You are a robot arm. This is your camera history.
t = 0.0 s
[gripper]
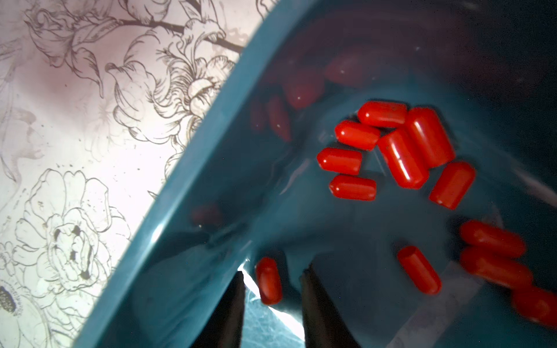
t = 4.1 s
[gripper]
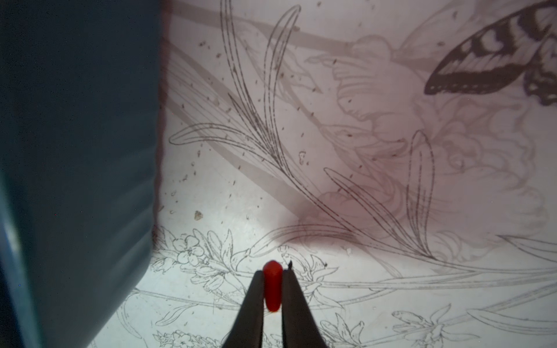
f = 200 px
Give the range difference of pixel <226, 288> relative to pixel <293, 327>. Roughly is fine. Just about 3 in.
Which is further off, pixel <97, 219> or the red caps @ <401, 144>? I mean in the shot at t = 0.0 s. Pixel <97, 219> sits farther back.
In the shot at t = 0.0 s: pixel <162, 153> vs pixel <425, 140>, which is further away Looks like pixel <162, 153>.
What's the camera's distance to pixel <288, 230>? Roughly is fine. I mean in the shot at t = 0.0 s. Around 4 in.
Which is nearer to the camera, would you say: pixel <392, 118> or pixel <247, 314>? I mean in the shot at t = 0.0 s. Pixel <392, 118>, it seems.
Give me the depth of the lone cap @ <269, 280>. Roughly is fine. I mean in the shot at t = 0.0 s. Roughly 4 in from the viewpoint.
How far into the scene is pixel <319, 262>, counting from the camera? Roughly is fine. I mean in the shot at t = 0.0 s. The depth is 4 in.
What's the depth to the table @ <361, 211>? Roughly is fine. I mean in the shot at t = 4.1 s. The camera is 4 in from the table @ <361, 211>.
